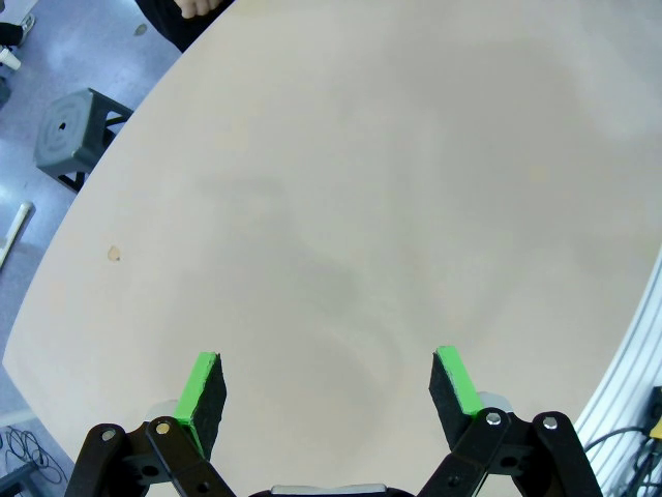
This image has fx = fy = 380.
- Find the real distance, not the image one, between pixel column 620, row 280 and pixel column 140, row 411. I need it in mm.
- about 521 millimetres
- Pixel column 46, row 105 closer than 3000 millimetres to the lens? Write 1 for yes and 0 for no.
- 1
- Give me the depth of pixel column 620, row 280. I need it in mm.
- about 308 millimetres
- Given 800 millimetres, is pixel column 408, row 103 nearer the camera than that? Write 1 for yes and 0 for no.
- 1
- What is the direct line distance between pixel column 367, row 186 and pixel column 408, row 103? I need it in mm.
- about 101 millimetres
